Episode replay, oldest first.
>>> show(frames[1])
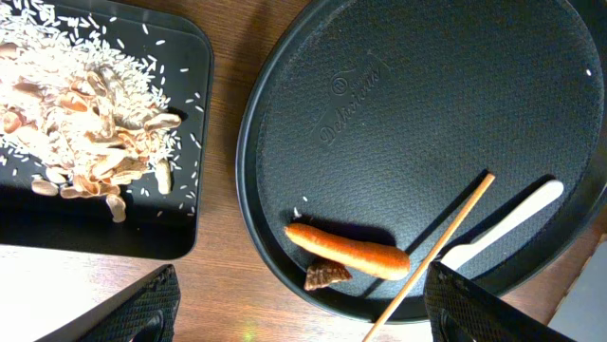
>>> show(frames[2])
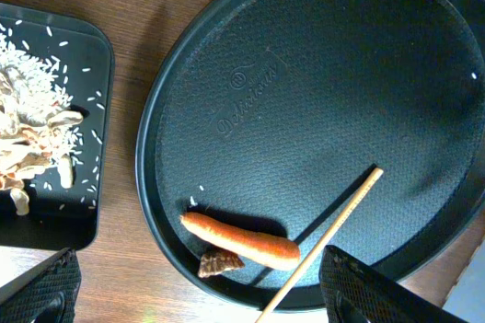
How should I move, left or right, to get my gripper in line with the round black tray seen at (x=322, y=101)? Right
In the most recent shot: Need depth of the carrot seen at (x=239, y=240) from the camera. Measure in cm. 29.6 centimeters
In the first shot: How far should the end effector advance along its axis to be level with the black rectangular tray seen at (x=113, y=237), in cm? 13.8 centimeters
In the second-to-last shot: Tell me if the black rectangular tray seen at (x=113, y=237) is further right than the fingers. No
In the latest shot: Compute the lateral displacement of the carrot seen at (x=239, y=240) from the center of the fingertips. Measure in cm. Right 3.7 centimeters
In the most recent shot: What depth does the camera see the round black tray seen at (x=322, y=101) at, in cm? 27.3 centimeters
